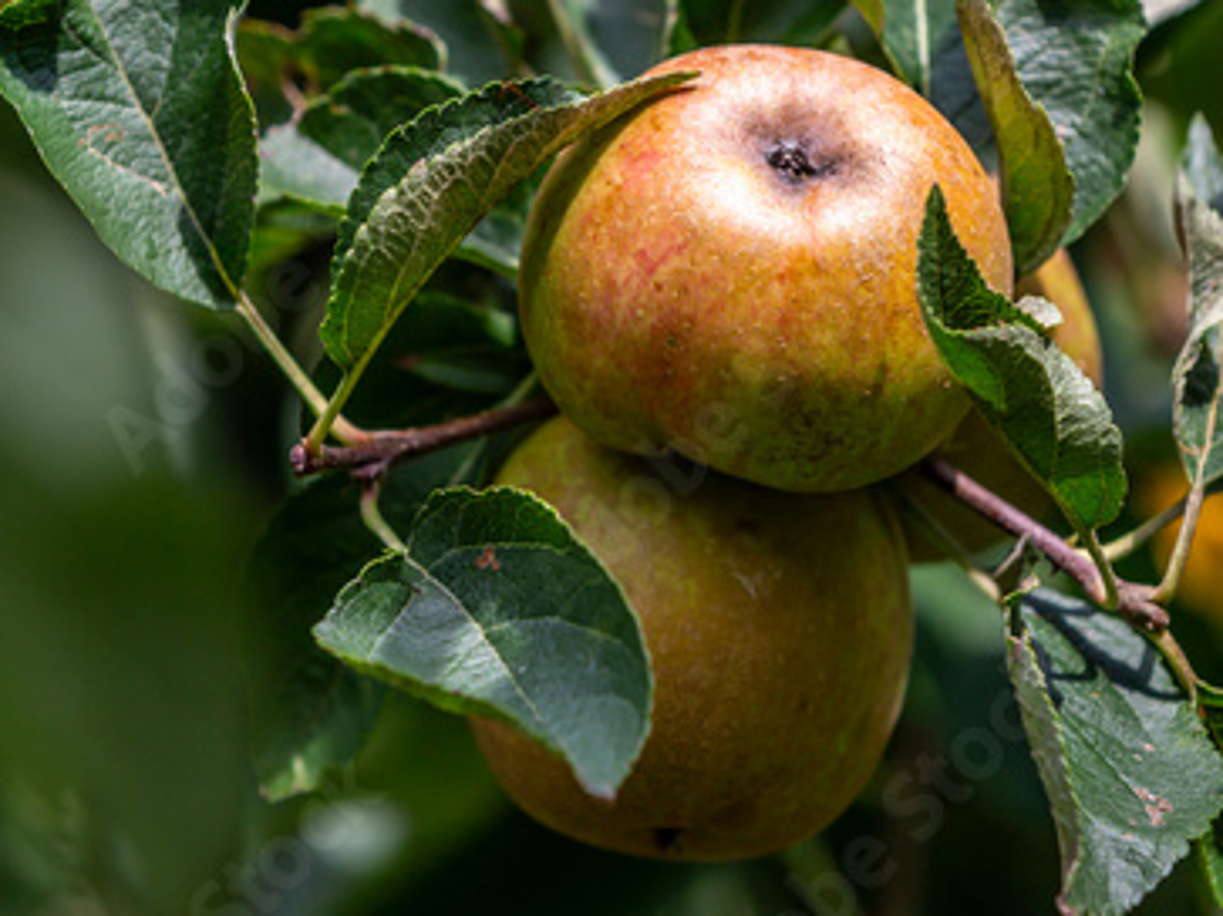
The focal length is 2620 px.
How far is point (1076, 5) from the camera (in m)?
0.43
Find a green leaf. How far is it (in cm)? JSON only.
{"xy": [446, 193], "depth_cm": 37.2}
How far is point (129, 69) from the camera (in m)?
0.41
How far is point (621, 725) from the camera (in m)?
0.35
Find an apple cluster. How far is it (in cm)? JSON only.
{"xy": [773, 412], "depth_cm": 37.2}
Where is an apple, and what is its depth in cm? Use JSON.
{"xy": [756, 271], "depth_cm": 36.8}
